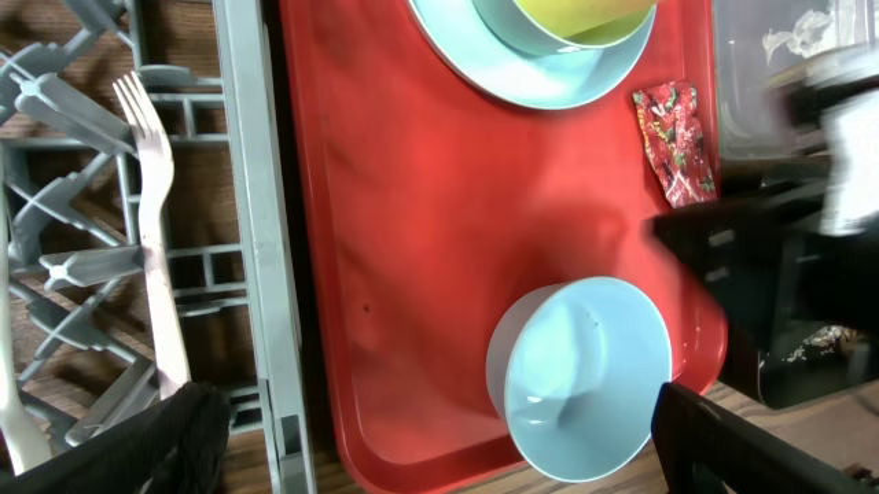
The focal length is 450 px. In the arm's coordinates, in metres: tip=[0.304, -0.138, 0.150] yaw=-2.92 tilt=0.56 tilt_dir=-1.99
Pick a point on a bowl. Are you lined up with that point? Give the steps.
Bowl: at (584, 378)
Where the gripper would land: (336, 307)
Offset right in the picture ~ 0.169 m
Offset up in the picture ~ -0.056 m
Picture right, in the arm's axes = (cos(yaw), sin(yaw)) = (cos(-2.92), sin(-2.92)) = (-0.976, -0.220)
Picture up, in the arm's axes = (-sin(yaw), cos(yaw)) = (0.220, -0.976)
Move = offset right * picture right + offset up * picture up = 0.169 * (-0.976, -0.220) + (-0.056) * (0.220, -0.976) = (-0.177, 0.017) m
Target = tip + move = (0.304, -0.138) + (-0.177, 0.017) = (0.127, -0.121) m
Length of the move = sqrt((-0.177)**2 + 0.017**2) = 0.178 m
Lined up (within 0.02 m)? 0.178 >= 0.02, so no
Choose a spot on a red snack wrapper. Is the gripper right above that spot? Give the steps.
Red snack wrapper: at (676, 142)
Where the gripper would land: (336, 307)
Offset right in the picture ~ 0.241 m
Offset up in the picture ~ 0.110 m
Picture right, in the arm's axes = (cos(yaw), sin(yaw)) = (cos(-2.92), sin(-2.92)) = (-0.976, -0.220)
Picture up, in the arm's axes = (-sin(yaw), cos(yaw)) = (0.220, -0.976)
Move = offset right * picture right + offset up * picture up = 0.241 * (-0.976, -0.220) + 0.110 * (0.220, -0.976) = (-0.211, -0.160) m
Target = tip + move = (0.304, -0.138) + (-0.211, -0.160) = (0.093, -0.298) m
Length of the move = sqrt((-0.211)**2 + (-0.160)**2) = 0.265 m
Lined up (within 0.02 m)? 0.265 >= 0.02, so no
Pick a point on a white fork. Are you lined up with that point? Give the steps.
White fork: at (151, 206)
Where the gripper would land: (336, 307)
Offset right in the picture ~ -0.079 m
Offset up in the picture ~ 0.049 m
Picture right, in the arm's axes = (cos(yaw), sin(yaw)) = (cos(-2.92), sin(-2.92)) = (-0.976, -0.220)
Picture up, in the arm's axes = (-sin(yaw), cos(yaw)) = (0.220, -0.976)
Move = offset right * picture right + offset up * picture up = -0.079 * (-0.976, -0.220) + 0.049 * (0.220, -0.976) = (0.088, -0.030) m
Target = tip + move = (0.304, -0.138) + (0.088, -0.030) = (0.392, -0.168) m
Length of the move = sqrt(0.088**2 + (-0.030)**2) = 0.093 m
Lined up (within 0.02 m)? 0.093 >= 0.02, so no
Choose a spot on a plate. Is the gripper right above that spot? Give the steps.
Plate: at (534, 69)
Where the gripper would land: (336, 307)
Offset right in the picture ~ 0.122 m
Offset up in the picture ~ 0.144 m
Picture right, in the arm's axes = (cos(yaw), sin(yaw)) = (cos(-2.92), sin(-2.92)) = (-0.976, -0.220)
Picture up, in the arm's axes = (-sin(yaw), cos(yaw)) = (0.220, -0.976)
Move = offset right * picture right + offset up * picture up = 0.122 * (-0.976, -0.220) + 0.144 * (0.220, -0.976) = (-0.087, -0.167) m
Target = tip + move = (0.304, -0.138) + (-0.087, -0.167) = (0.217, -0.305) m
Length of the move = sqrt((-0.087)**2 + (-0.167)**2) = 0.188 m
Lined up (within 0.02 m)? 0.188 >= 0.02, so no
